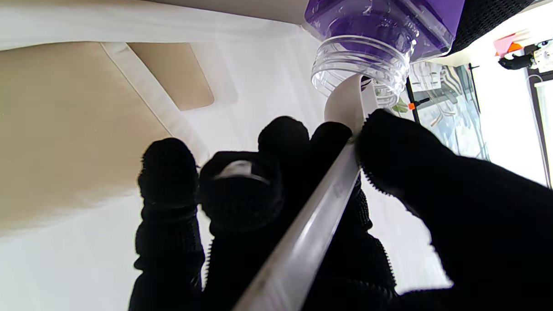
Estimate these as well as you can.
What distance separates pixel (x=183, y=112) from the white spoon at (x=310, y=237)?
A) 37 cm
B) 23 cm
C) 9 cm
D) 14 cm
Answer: A
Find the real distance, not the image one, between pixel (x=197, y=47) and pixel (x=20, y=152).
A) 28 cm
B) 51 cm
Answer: A
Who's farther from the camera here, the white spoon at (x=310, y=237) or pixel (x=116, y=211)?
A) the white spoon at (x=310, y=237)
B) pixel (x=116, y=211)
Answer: B
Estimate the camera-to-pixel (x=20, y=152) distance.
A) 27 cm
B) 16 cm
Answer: A
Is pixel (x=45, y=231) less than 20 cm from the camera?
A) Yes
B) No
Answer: B
